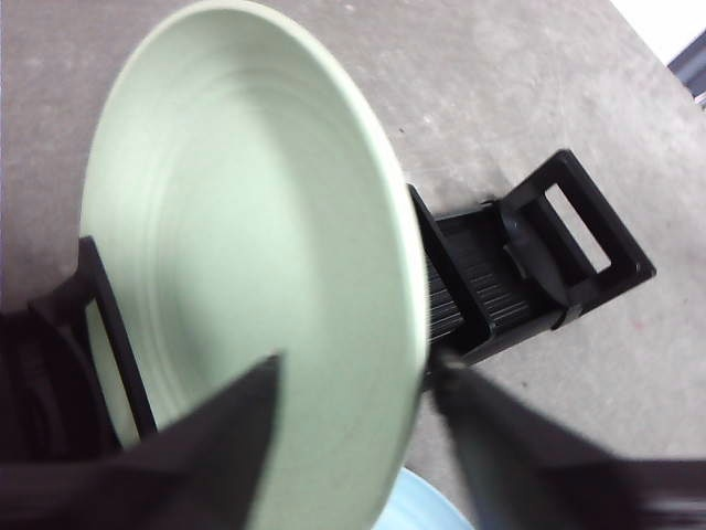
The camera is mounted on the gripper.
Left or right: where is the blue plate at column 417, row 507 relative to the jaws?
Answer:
right
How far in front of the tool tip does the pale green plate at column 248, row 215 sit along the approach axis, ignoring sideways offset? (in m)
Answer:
0.080
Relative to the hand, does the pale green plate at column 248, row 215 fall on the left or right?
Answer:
left
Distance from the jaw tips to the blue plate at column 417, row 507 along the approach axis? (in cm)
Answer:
9.9
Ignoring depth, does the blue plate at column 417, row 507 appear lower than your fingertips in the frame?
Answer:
yes
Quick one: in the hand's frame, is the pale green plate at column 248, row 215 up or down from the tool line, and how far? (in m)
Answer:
0.020 up
